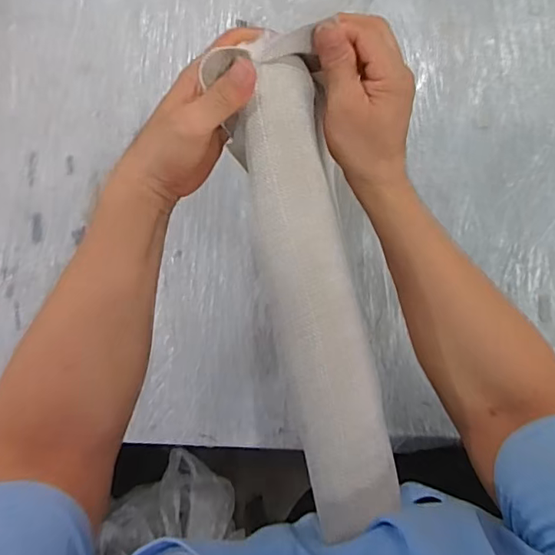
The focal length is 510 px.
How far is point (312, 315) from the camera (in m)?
0.353
